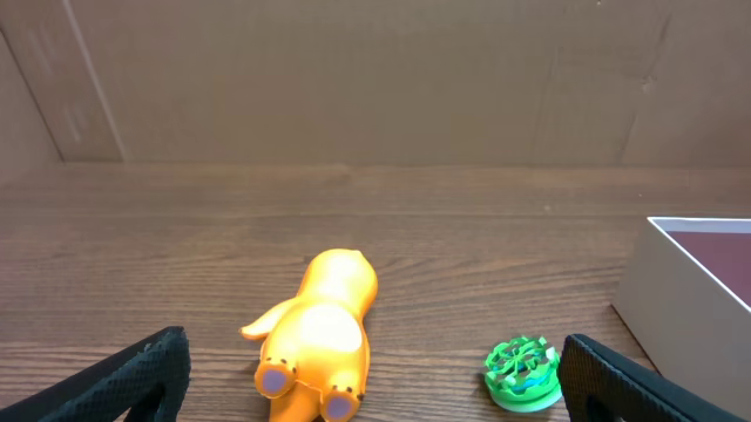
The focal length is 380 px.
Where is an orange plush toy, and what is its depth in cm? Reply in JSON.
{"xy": [311, 374], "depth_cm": 20.9}
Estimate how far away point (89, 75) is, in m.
0.546
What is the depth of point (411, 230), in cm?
44.4
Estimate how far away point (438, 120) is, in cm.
57.3
